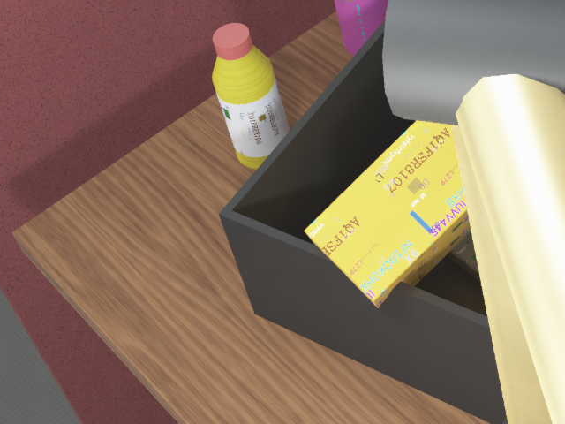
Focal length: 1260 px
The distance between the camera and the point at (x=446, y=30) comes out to 378 millimetres.
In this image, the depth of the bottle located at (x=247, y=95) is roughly 1016 millimetres.
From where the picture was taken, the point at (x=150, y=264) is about 1033 millimetres away.
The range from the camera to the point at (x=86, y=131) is 1316 millimetres.
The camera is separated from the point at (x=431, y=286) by 958 millimetres.
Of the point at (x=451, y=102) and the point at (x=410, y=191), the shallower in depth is the point at (x=451, y=102).
